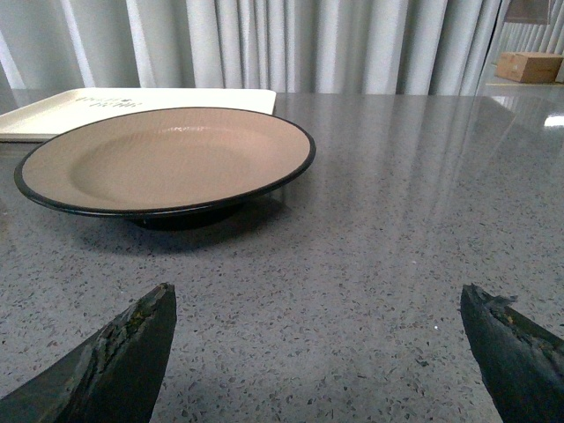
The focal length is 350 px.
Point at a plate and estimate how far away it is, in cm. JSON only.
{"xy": [168, 159], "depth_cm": 33.2}
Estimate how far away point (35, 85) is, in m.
0.72
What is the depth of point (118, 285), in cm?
21.0
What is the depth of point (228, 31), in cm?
64.3
